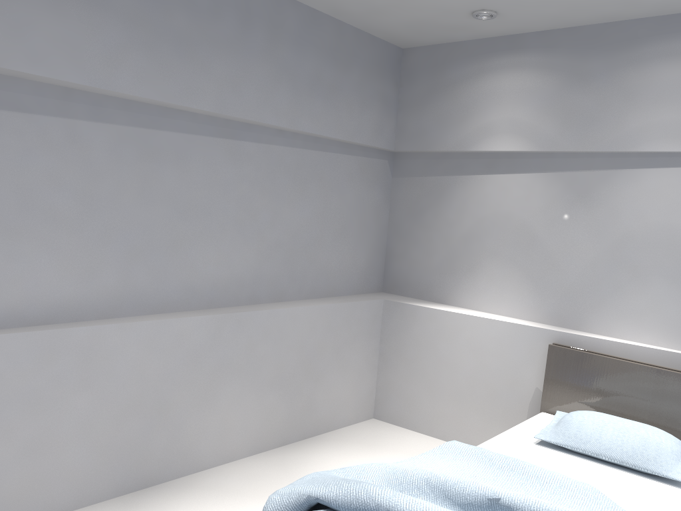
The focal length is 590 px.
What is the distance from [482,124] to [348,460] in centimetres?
236

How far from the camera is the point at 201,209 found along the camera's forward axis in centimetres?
332

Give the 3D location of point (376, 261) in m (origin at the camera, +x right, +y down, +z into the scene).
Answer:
(0.28, 0.05, 4.57)

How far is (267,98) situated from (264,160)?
38 cm

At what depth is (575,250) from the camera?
12.0 ft

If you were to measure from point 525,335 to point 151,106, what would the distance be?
258cm

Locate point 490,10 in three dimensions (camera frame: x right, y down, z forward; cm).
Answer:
(87, -142, 342)

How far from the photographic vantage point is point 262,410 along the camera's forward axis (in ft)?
11.9

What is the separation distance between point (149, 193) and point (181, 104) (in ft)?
1.61

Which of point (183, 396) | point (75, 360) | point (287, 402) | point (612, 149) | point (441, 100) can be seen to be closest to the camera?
point (75, 360)

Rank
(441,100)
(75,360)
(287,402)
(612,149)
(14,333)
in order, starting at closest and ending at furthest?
(14,333) < (75,360) < (612,149) < (287,402) < (441,100)

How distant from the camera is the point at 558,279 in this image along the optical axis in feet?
12.3

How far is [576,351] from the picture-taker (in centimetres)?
346

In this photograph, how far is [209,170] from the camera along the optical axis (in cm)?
333

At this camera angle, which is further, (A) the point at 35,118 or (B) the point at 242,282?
(B) the point at 242,282

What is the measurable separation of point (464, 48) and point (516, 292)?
1.70 metres

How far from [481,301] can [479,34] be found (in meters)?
1.79

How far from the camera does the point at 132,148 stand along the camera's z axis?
117 inches

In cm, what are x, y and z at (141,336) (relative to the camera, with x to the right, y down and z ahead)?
(-101, 41, 299)

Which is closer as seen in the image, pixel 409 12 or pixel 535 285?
pixel 409 12

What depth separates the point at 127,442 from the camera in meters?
3.00

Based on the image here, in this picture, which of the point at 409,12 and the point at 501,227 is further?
the point at 501,227

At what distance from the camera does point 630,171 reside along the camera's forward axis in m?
3.46
